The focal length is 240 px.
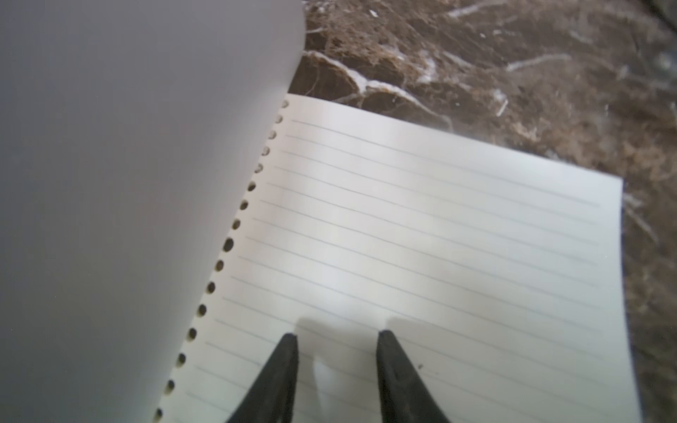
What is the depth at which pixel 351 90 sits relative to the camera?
0.468 feet

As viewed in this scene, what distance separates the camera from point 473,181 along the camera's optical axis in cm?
12.2

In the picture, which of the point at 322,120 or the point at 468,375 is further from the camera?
the point at 322,120

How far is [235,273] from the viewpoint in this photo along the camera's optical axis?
0.361 feet

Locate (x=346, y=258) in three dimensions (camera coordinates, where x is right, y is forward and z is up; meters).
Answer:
(0.005, 0.109, -0.021)

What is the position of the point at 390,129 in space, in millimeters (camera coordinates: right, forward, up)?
(30, 131, 42)

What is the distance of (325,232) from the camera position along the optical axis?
113mm

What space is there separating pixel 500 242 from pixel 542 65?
11.2cm

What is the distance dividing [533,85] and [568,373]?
0.459 ft

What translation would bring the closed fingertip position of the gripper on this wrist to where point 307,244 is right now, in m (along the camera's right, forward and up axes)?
(-0.014, 0.017, 0.036)

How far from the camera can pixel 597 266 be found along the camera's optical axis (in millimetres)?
108

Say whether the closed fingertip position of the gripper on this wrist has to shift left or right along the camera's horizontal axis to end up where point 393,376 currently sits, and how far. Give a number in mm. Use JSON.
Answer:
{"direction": "right", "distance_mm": 17}

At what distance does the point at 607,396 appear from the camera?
94mm

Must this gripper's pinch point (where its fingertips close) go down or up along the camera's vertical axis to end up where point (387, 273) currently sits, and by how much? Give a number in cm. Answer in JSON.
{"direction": "up", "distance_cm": 2.4}

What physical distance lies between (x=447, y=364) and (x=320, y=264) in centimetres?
6.6

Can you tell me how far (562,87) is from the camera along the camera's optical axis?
0.14m

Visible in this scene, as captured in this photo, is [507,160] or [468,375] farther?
[507,160]

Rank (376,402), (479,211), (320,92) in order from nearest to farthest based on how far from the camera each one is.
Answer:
(376,402), (479,211), (320,92)

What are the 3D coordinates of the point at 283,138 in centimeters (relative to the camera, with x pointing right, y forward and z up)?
(-2.9, 12.9, 3.6)

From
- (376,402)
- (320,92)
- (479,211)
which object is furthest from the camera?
(320,92)

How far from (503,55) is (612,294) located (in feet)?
0.44

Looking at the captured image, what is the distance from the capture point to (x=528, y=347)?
100 mm

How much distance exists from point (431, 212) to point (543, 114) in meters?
0.09

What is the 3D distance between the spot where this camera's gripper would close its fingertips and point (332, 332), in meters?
0.006

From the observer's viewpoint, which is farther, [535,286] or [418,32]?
[418,32]

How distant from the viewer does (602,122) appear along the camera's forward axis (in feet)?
0.43

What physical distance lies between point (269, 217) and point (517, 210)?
0.12 m
